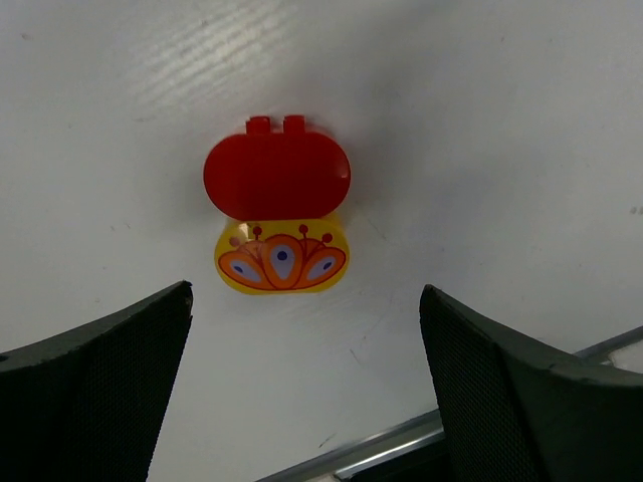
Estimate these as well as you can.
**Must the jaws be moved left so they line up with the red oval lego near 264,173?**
yep

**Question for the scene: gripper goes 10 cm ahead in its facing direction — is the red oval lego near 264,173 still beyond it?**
nope

